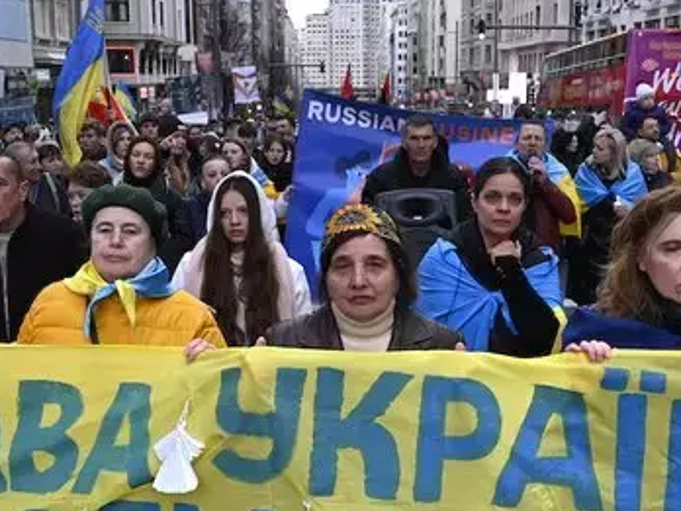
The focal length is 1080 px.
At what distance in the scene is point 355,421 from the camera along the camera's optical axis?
289 centimetres

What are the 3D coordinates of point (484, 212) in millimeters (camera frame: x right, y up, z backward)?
(523, 155, -3923)

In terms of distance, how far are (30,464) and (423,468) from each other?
110cm

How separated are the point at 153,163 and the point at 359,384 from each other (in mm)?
5369

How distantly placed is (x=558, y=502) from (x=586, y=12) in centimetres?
7269

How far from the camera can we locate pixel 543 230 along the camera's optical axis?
7.20 meters

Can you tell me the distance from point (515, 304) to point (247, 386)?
1.24 meters

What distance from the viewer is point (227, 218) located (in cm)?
469

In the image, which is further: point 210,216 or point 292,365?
point 210,216

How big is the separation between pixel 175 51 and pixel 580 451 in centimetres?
6735

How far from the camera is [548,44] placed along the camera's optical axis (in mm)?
79775

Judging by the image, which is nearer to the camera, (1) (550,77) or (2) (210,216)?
(2) (210,216)

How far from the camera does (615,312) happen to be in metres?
3.07

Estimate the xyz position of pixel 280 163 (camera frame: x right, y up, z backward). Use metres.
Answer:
(-0.61, 0.94, -11.22)

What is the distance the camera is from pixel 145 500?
295 cm

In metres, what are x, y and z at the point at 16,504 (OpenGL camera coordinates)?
(-0.90, -0.69, -2.98)

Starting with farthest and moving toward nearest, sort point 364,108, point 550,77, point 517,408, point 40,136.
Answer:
point 550,77 → point 40,136 → point 364,108 → point 517,408

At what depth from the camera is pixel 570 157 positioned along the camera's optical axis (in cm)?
1287

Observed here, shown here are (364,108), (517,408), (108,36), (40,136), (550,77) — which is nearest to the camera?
(517,408)

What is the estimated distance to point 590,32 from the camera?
70991mm

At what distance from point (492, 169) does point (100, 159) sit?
22.4 feet

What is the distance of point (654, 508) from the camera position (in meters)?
2.80

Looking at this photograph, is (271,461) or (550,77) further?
(550,77)
